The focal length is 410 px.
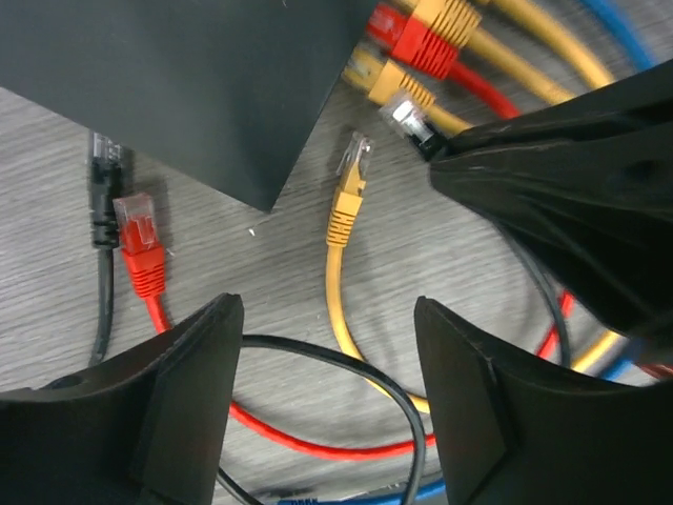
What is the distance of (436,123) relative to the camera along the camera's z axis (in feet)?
0.488

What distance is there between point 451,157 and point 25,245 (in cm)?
16.7

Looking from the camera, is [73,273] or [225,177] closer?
[225,177]

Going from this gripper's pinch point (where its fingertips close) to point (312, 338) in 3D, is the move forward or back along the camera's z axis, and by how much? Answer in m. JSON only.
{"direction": "forward", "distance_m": 0.044}

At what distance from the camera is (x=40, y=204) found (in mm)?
157

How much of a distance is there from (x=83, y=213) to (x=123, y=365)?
102mm

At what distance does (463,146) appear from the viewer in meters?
0.140

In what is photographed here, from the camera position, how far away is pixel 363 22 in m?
0.123

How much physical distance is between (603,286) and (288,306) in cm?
12.0

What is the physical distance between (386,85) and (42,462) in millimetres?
131

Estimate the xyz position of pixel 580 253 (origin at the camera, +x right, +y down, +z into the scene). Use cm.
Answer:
(6.6, 0.0, 11.2)

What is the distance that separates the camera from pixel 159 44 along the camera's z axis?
0.390 ft

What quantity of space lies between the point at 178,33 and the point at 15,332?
5.80 inches

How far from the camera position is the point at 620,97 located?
0.310ft

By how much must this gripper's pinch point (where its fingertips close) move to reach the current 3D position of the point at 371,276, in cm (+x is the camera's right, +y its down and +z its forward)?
(1.9, -0.9, 3.5)

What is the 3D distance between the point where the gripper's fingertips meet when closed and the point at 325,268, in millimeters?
33

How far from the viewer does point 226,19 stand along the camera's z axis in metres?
0.118

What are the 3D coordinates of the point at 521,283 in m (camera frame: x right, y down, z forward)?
(0.086, 0.014, 0.193)

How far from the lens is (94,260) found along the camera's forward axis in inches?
6.62

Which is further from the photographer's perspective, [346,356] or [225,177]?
[346,356]

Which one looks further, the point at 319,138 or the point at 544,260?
the point at 319,138

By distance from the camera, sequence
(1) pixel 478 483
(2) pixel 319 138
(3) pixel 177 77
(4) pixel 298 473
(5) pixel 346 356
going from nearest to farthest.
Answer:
(1) pixel 478 483, (3) pixel 177 77, (2) pixel 319 138, (5) pixel 346 356, (4) pixel 298 473

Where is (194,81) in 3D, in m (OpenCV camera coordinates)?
(-0.043, -0.052, 0.124)

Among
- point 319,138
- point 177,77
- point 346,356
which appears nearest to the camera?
point 177,77

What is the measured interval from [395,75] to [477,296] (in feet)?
0.355

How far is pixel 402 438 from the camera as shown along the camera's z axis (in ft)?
0.736

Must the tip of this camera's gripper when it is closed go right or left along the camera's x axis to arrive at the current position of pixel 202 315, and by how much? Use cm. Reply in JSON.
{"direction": "left", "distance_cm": 3.6}
